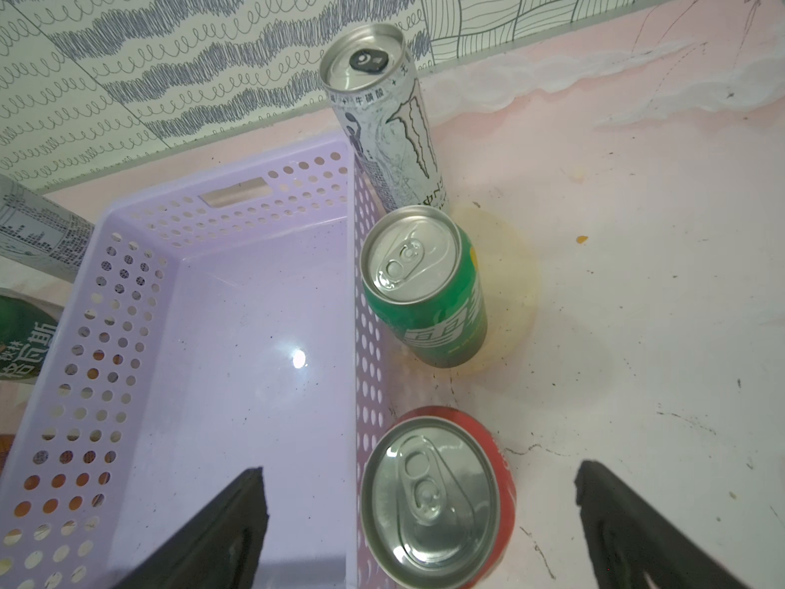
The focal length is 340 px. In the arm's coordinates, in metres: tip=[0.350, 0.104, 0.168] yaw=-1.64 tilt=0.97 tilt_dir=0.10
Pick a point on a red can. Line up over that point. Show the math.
Red can: at (437, 502)
Where the gripper would land: (444, 483)
Error right in the image ≈ -0.003 m
Error up in the image ≈ -0.005 m
Image right, in the arm's axes = (cos(yaw), sin(yaw)) = (cos(-1.64), sin(-1.64)) = (-0.069, -0.998)
Image up, in the arm's axes = (-sin(yaw), cos(yaw)) = (0.998, -0.069)
Move = error right × image right + error up × image up = -0.003 × (-0.069, -0.998) + (-0.005) × (0.998, -0.069) = (-0.005, 0.003) m
New position = tip + move = (0.350, 0.104) + (-0.005, 0.003) = (0.345, 0.107) m
Length of the move = √((-0.005)² + 0.003²) = 0.006 m
Lined up before the move (within 0.02 m)? 0.006 < 0.02, so yes
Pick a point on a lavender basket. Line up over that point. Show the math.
Lavender basket: at (101, 363)
Where the gripper would land: (444, 483)
Error right in the image ≈ -0.305 m
Error up in the image ≈ 0.082 m
Image right, in the arm's axes = (cos(yaw), sin(yaw)) = (cos(-1.64), sin(-1.64)) = (-0.069, -0.998)
Image up, in the arm's axes = (-sin(yaw), cos(yaw)) = (0.998, -0.069)
Move = error right × image right + error up × image up = -0.305 × (-0.069, -0.998) + 0.082 × (0.998, -0.069) = (0.103, 0.299) m
New position = tip + move = (0.350, 0.104) + (0.103, 0.299) = (0.453, 0.403) m
Length of the move = √(0.103² + 0.299²) = 0.316 m
Lined up before the move (within 0.02 m)? 0.316 ≥ 0.02, so no
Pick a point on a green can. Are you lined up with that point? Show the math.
Green can: at (424, 290)
Where the gripper would land: (444, 483)
Error right in the image ≈ -0.007 m
Error up in the image ≈ 0.078 m
Image right, in the arm's axes = (cos(yaw), sin(yaw)) = (cos(-1.64), sin(-1.64)) = (-0.069, -0.998)
Image up, in the arm's axes = (-sin(yaw), cos(yaw)) = (0.998, -0.069)
Move = error right × image right + error up × image up = -0.007 × (-0.069, -0.998) + 0.078 × (0.998, -0.069) = (0.078, 0.002) m
New position = tip + move = (0.350, 0.104) + (0.078, 0.002) = (0.428, 0.106) m
Length of the move = √(0.078² + 0.002²) = 0.078 m
Lined up (within 0.02 m)? 0.078 ≥ 0.02, so no
